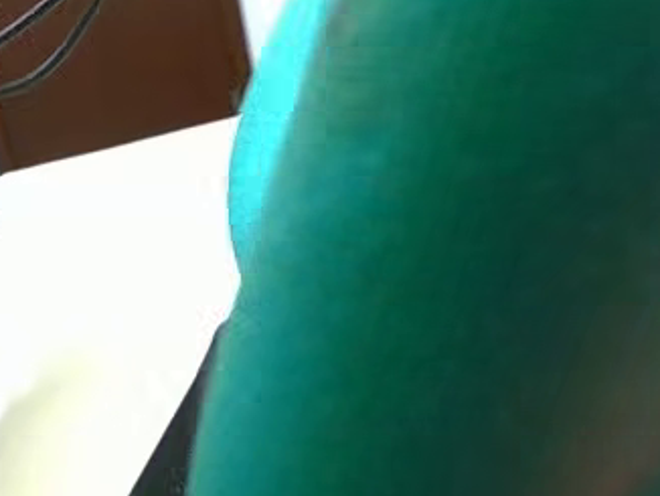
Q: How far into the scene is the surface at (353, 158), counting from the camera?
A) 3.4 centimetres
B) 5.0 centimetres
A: B)
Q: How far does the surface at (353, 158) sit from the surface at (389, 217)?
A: 0.4 centimetres
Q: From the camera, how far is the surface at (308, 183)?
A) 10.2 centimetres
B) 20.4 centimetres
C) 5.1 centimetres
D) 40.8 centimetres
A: C)
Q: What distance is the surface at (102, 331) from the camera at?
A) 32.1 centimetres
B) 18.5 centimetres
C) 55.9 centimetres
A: C)
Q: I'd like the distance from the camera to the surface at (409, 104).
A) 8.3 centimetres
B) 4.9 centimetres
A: B)
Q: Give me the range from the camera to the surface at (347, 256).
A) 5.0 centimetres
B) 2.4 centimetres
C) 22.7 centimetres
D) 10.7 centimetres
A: A)
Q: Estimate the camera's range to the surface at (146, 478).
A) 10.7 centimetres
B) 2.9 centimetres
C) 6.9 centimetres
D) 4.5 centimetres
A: C)
